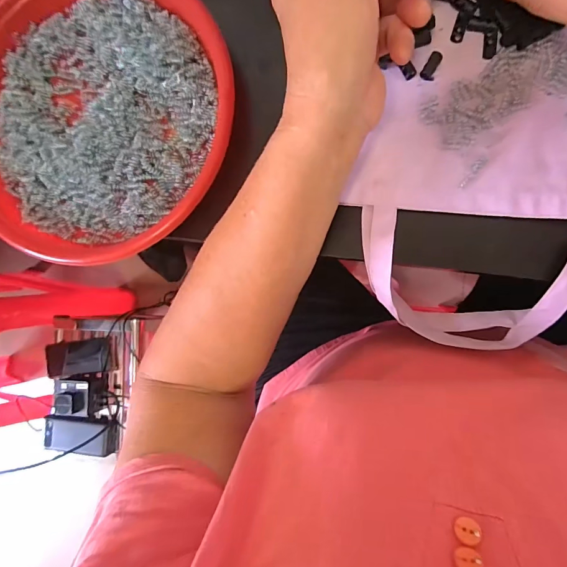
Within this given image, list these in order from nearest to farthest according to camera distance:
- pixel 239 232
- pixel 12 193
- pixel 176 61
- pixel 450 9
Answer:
1. pixel 239 232
2. pixel 450 9
3. pixel 176 61
4. pixel 12 193

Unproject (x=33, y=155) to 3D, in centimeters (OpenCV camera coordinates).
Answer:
(-20.3, -10.5, 32.4)

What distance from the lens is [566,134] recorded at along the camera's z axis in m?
0.241

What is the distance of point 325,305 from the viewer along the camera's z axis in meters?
0.474

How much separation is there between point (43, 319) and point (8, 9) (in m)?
0.950

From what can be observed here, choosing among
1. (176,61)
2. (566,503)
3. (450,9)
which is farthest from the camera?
(176,61)

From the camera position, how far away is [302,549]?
16.1 cm

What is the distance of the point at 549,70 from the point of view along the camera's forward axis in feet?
0.806

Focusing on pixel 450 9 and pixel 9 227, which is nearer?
pixel 450 9

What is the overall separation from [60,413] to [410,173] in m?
0.821

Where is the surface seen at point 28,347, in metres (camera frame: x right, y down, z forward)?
(-0.854, 0.221, 1.318)

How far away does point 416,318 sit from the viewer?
0.297 m

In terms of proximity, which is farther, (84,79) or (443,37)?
(84,79)

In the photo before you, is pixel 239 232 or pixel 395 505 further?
pixel 239 232

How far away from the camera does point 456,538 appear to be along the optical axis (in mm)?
161

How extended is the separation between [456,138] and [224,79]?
0.580ft

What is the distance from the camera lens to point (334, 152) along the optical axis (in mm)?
211

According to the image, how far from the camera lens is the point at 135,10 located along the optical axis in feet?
1.018

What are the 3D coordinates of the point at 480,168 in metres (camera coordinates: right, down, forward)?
(0.145, -0.083, 0.252)

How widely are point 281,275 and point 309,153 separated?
0.260 feet

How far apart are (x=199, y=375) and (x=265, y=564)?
0.433 feet

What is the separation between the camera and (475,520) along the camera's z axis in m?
0.165

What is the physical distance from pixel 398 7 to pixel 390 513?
0.290 meters
